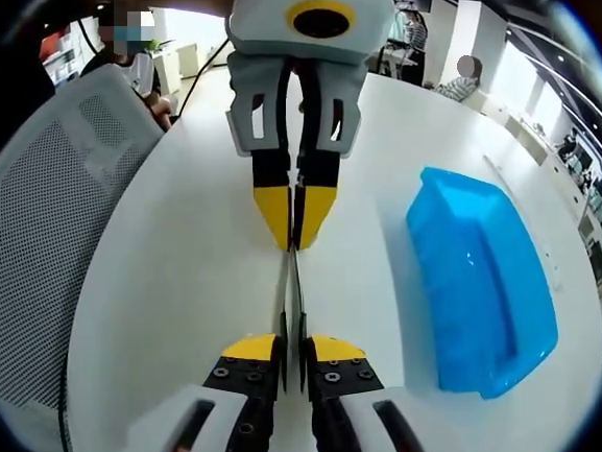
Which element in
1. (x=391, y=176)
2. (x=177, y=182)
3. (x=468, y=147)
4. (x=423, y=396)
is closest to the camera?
(x=423, y=396)

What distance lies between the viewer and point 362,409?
0.149 feet

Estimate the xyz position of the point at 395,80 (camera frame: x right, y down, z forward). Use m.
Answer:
(0.316, -0.486, 0.569)

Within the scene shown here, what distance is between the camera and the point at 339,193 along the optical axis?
19.7 centimetres

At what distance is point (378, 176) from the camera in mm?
218

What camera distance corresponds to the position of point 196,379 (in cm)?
9.6

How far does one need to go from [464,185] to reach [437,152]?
153 mm

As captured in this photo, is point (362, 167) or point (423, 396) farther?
point (362, 167)

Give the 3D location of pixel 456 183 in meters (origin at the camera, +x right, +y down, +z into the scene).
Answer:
(0.135, -0.039, 0.155)

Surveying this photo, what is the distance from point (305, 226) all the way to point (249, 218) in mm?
54

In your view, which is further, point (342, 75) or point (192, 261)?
point (192, 261)

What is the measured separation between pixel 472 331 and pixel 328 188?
123 millimetres

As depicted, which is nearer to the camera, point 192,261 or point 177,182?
point 192,261

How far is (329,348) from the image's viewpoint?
3.62 inches

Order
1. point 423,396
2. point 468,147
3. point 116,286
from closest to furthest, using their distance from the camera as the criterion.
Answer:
point 423,396, point 116,286, point 468,147

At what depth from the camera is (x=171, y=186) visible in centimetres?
19.1

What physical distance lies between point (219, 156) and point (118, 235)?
135 mm

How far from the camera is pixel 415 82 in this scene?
1.722m

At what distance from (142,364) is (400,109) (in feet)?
1.731

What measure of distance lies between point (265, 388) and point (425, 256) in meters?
0.143

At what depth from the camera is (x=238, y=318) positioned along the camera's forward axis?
0.124 metres

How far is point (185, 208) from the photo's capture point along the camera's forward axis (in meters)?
0.175

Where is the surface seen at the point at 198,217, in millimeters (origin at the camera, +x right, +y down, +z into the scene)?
(-85, -8, 169)
